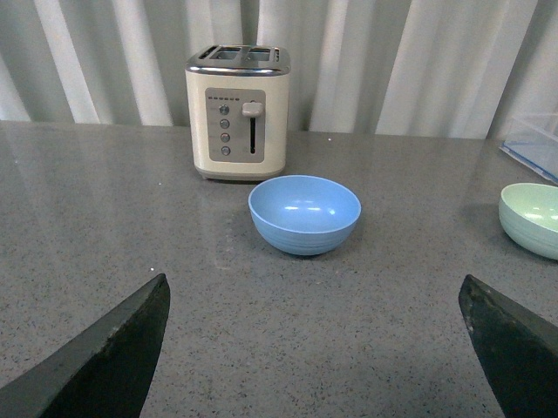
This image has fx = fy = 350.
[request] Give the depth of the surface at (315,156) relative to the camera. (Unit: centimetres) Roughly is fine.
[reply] Around 68 centimetres.
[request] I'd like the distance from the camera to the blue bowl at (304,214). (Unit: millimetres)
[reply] That's 474 millimetres.
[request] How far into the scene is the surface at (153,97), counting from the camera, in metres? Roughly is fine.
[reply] About 0.75 metres.
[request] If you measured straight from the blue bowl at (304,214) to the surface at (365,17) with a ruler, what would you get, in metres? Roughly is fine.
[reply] About 0.44 metres, straight-line.
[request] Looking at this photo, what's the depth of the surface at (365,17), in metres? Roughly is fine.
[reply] Looks like 0.66 metres.
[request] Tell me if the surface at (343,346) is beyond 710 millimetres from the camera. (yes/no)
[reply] no
